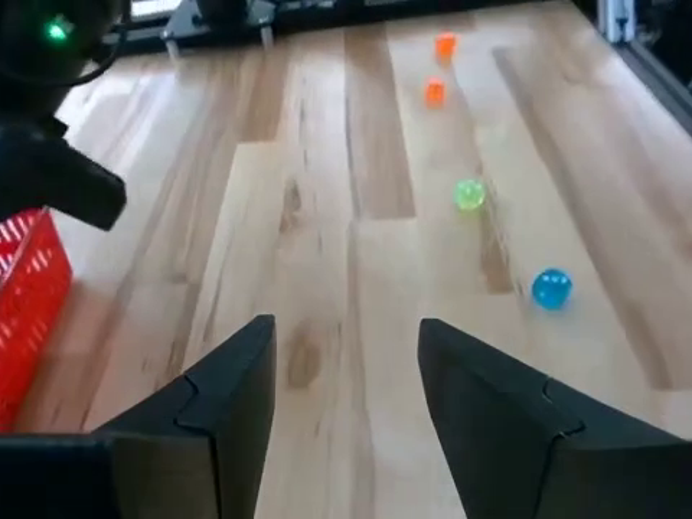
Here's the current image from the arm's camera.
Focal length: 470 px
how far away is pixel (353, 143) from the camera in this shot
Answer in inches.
14.4

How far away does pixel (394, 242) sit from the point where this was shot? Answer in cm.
29.0

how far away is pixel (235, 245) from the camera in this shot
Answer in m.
0.299

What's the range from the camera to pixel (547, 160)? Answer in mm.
331

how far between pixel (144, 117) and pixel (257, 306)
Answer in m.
0.271

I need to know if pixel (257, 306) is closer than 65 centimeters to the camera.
yes

